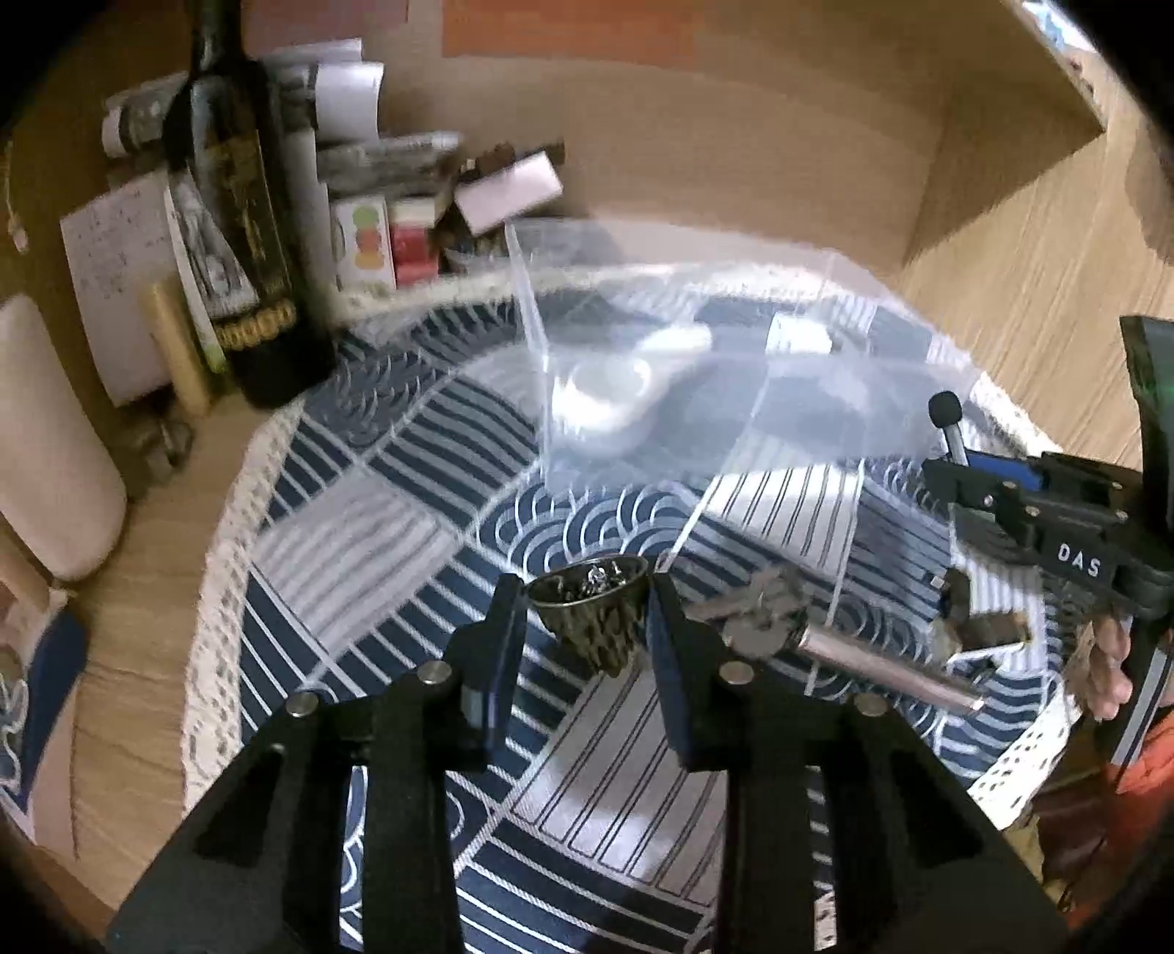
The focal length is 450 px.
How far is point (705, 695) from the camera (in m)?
0.07
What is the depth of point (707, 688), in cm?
7.2
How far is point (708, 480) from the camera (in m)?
0.21
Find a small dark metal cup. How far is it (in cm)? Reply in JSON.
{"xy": [591, 615], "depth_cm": 11.2}
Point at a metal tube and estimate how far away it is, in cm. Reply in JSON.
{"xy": [830, 646], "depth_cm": 14.3}
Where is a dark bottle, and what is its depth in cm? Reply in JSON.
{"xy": [243, 243], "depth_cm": 15.3}
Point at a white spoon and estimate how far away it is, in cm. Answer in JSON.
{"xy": [624, 382], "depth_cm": 15.1}
